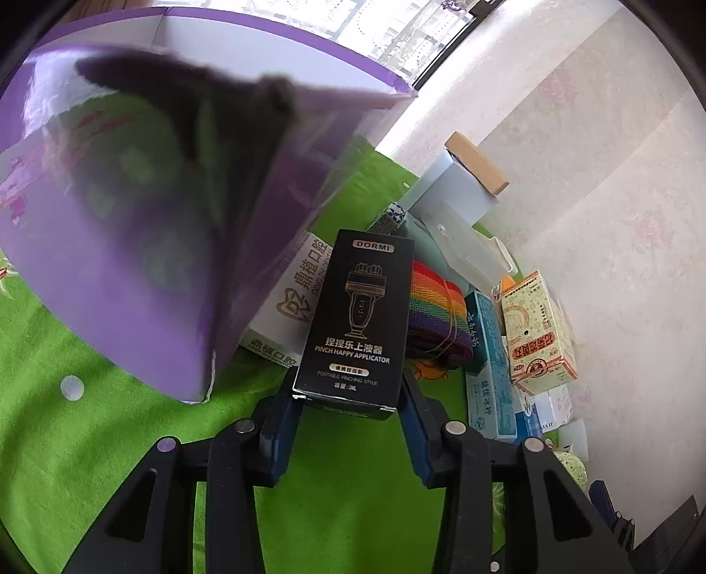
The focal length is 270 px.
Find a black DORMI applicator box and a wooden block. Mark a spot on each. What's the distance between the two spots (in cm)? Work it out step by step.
Black DORMI applicator box: pixel (354, 351), depth ≈ 10.1 cm
Wooden block: pixel (491, 178), depth ≈ 20.3 cm
Offset across the image ≈ 18.3 cm
Depth offset = 20.3 - 10.1 = 10.2 cm
Straight-line distance = √(offset across the image² + depth offset²) = √(18.3² + 10.2²) = 21.0 cm
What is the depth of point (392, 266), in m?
0.122
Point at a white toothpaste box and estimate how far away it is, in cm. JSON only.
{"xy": [278, 331], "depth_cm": 11.6}
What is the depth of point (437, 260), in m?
0.200
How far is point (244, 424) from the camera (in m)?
0.076
